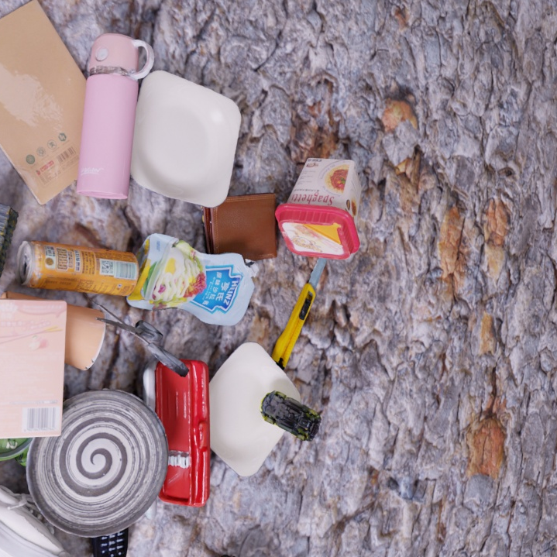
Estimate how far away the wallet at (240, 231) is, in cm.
104.0
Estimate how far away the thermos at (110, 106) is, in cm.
88.6
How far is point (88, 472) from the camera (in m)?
0.858
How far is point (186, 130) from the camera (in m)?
0.955
